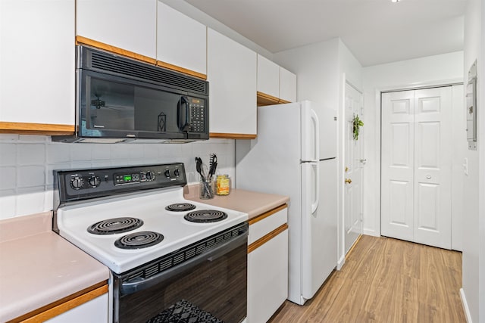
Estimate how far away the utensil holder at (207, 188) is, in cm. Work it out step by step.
Endpoints: (207, 180), (207, 199)
Physical size ≈ 14.8 cm
Apparent size = 199 - 180 = 19 px
Focal length ≈ 260 px
Distance = focal length · physical size / apparent size = 260 · 14.8 / 19 = 202.5 cm
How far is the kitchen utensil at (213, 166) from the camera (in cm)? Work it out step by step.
Endpoints: (213, 153), (211, 179)
Physical size ≈ 21.4 cm
Apparent size = √((213 - 211)² + (179 - 153)²) = 26 px
Distance = focal length · physical size / apparent size = 260 · 21.4 / 26 = 214.0 cm
